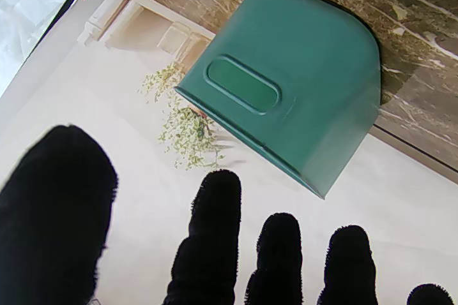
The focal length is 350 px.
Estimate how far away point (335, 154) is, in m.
0.39
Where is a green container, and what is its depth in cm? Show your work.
Pixel: (282, 80)
Opposite edges: (247, 145), (344, 11)
Size in pixels = sqrt((344 - 247)**2 + (145 - 11)**2) = 165 px
Actual size ~ 14.6 cm
Distance from the camera = focal length * actual size / size in pixels = 350 * 14.6 / 165 = 31.0 cm
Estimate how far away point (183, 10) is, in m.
0.69
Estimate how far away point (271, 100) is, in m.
0.30
